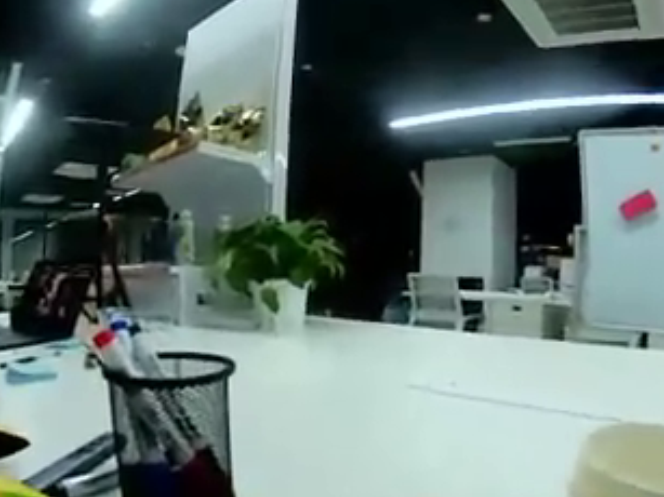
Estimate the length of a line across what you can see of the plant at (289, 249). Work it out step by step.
Real span ≈ 29.8 cm
Edge pixels: (228, 284), (326, 230)
Span in pixels = √((326 − 228)² + (284 − 230)²) = 112 px
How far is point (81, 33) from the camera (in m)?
2.691
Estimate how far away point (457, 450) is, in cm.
39.4
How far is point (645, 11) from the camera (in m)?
1.801
